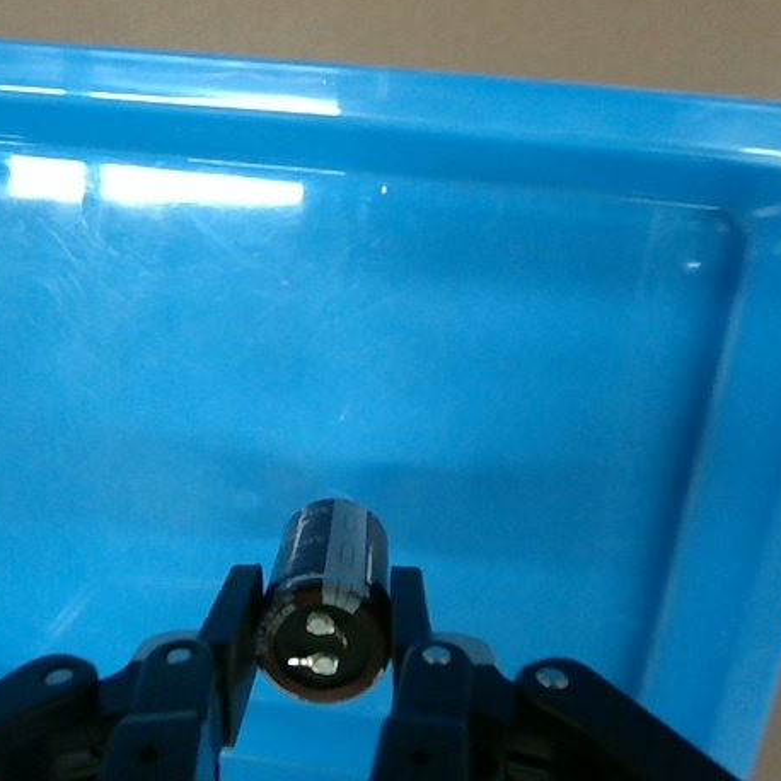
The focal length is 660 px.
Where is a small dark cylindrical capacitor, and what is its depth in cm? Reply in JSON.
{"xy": [323, 636], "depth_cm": 13.9}
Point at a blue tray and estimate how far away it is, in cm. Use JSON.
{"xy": [149, 302], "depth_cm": 20.7}
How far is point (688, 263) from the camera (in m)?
0.192
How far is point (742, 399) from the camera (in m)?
0.193
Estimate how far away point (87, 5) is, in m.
0.187
